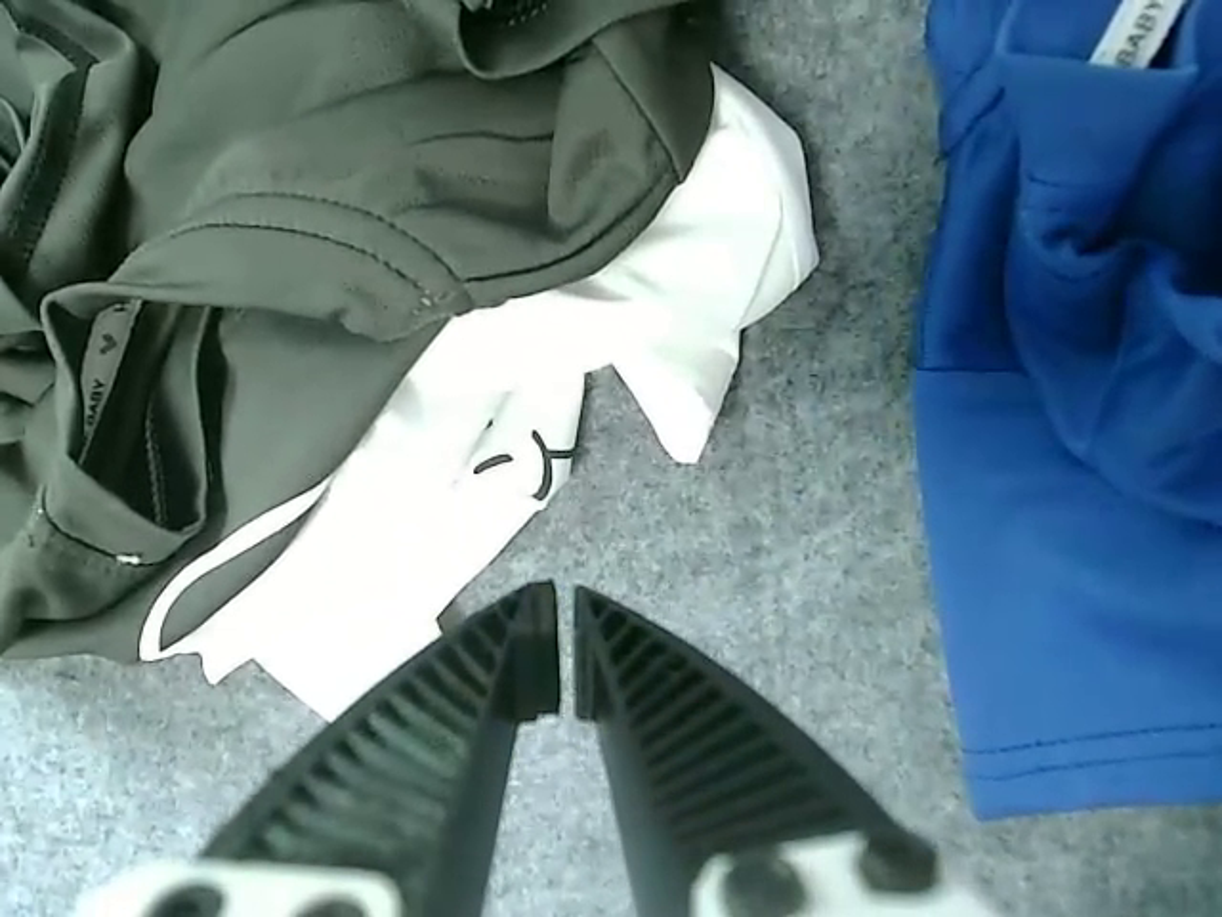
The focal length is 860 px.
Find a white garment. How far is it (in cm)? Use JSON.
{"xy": [443, 482], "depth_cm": 20.4}
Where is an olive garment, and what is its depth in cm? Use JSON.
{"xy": [260, 191], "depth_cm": 17.4}
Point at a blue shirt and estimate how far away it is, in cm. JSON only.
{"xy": [1066, 390], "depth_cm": 17.3}
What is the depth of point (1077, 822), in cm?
20.1
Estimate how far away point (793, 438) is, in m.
0.21
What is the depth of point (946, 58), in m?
0.18
